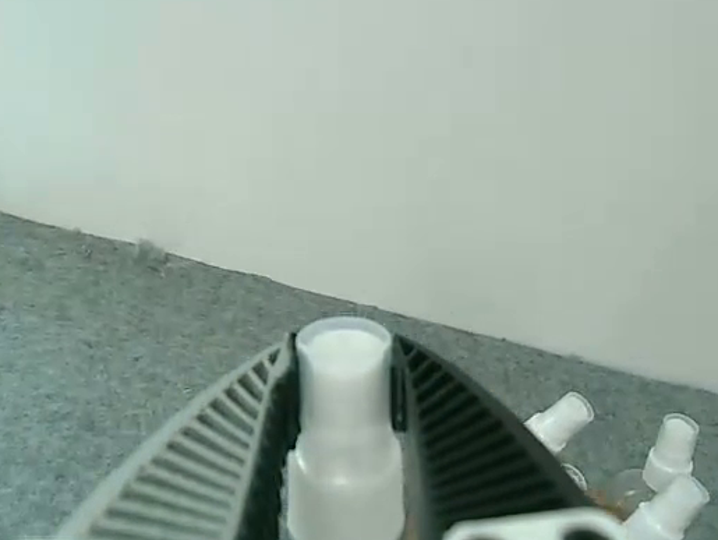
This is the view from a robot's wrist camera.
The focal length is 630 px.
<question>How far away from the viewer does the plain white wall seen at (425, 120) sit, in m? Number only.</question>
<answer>0.480</answer>
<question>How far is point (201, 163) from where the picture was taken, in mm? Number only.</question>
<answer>541</answer>
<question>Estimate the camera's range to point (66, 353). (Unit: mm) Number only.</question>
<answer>428</answer>
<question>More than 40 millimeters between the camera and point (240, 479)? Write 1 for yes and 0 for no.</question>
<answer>1</answer>
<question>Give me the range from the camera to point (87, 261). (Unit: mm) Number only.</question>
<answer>493</answer>
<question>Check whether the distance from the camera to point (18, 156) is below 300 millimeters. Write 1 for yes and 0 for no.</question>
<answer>0</answer>
